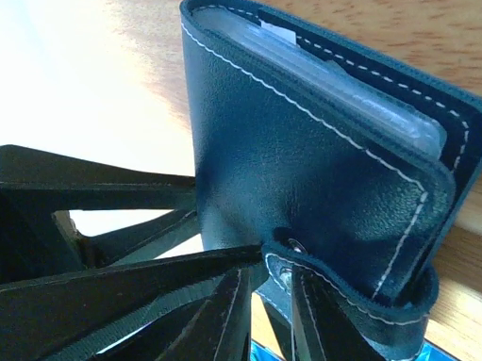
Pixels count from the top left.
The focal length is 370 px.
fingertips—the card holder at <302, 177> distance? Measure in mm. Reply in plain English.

The separation between the fingertips and the card holder at <302, 177> measures 35 millimeters.

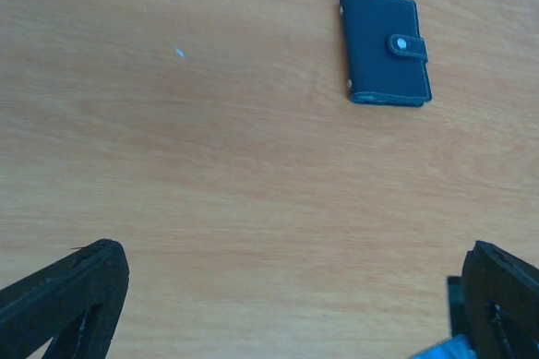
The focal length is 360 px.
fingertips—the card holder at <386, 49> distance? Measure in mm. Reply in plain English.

The separation between the fingertips and the card holder at <386, 49> measures 257 millimeters.

